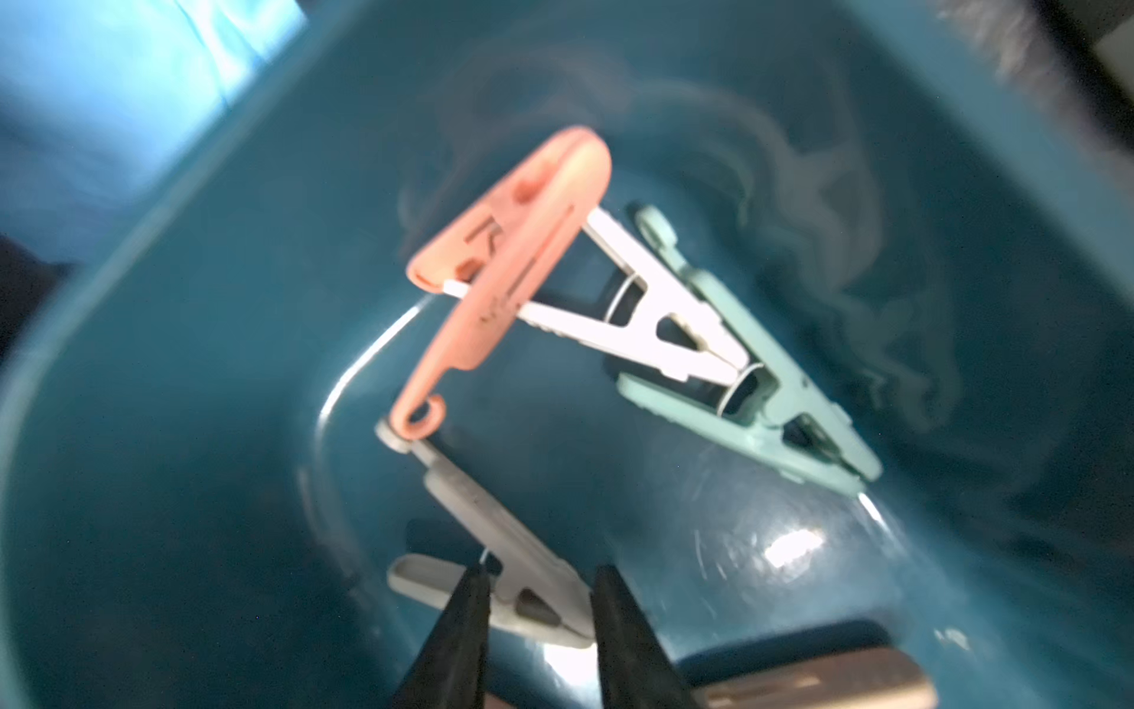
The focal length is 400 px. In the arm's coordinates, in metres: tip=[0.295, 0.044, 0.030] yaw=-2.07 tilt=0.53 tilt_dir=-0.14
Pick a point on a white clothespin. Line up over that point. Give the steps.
White clothespin: pixel (541, 597)
Going straight down, the gripper lands at: (560, 551)
Gap right in the image ≈ -0.004 m
Gap up in the image ≈ -0.009 m
Image right, in the arm's axes = (cos(yaw), sin(yaw)) = (cos(-2.07), sin(-2.07)) = (-0.479, -0.878)
Image up, in the arm's axes = (-sin(yaw), cos(yaw)) = (0.878, -0.479)
Move = gap right × image right + gap up × image up = -0.004 × (-0.479, -0.878) + (-0.009) × (0.878, -0.479) = (-0.006, 0.008) m
Goal = tip + move = (0.295, 0.044) + (-0.006, 0.008) = (0.289, 0.052) m
Distance to move = √((-0.006)² + 0.008²) = 0.010 m
Lined up before moving (within 0.02 m)? 0.010 < 0.02, so yes
